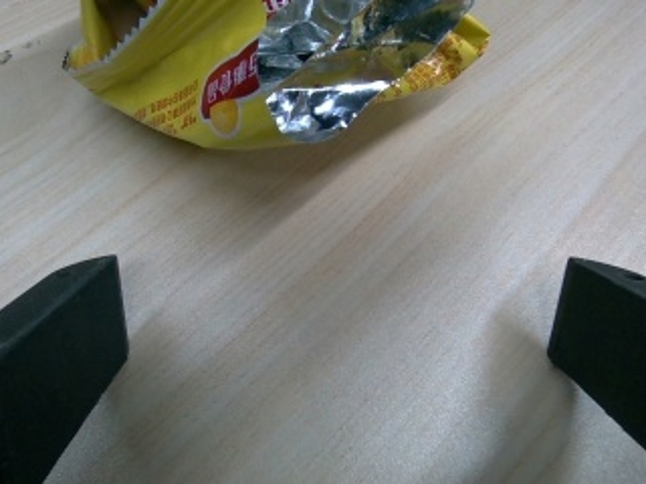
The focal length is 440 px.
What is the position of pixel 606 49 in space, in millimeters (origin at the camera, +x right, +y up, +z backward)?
(92, 63, -147)

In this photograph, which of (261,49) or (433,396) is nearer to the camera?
(261,49)

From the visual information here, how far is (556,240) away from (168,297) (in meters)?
0.096

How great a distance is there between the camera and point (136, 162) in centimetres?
11.7

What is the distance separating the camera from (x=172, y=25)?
79 millimetres

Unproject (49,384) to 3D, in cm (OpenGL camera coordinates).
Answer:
(-3.8, -2.0, -5.9)

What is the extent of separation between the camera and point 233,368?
0.095 metres

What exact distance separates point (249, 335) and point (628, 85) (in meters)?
0.137

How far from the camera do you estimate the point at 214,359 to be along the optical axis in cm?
9.5

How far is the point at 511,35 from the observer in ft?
0.484

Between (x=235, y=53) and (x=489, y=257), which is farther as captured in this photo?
(x=489, y=257)

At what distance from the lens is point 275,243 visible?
0.109m

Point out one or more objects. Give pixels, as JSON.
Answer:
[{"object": "crumpled yellow chip bag", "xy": [275, 69]}]

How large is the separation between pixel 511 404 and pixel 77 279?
8.8 centimetres

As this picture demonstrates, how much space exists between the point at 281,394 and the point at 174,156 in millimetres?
70

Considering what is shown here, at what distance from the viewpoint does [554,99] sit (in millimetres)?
135

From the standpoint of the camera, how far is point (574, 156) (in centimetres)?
12.6

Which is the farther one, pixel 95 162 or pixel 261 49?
pixel 95 162
